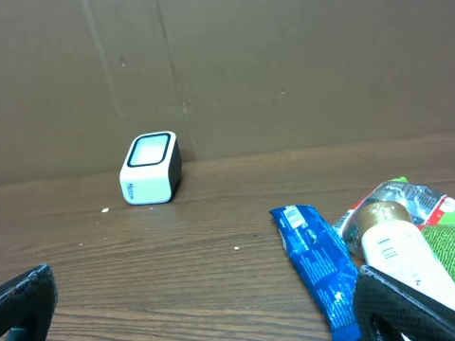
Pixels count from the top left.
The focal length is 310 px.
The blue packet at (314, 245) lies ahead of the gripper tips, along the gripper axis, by 0.187 m.
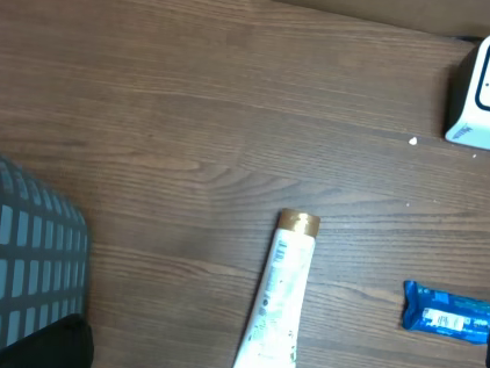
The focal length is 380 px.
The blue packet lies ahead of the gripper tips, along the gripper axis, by 0.276 m.
